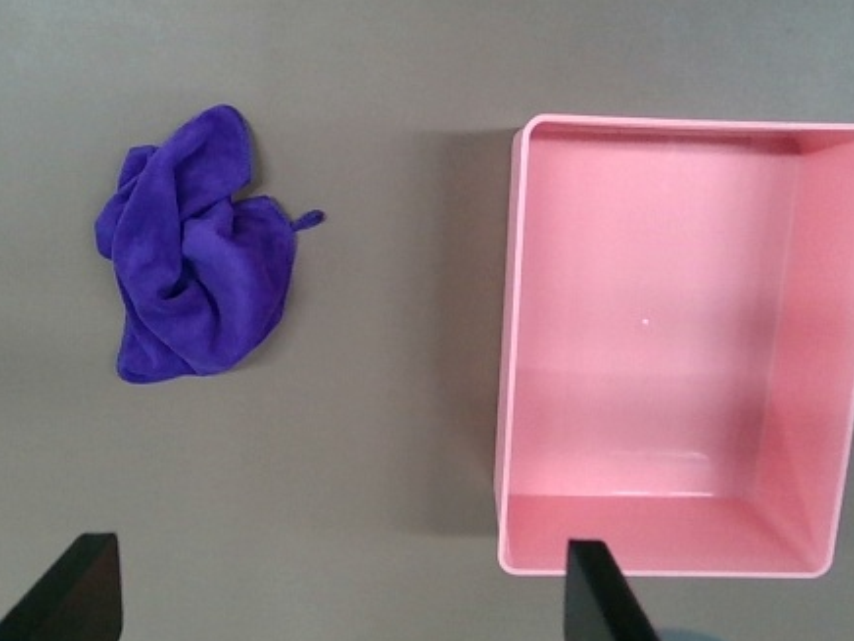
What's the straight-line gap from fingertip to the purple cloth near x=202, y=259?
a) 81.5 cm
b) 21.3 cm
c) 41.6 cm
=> c) 41.6 cm
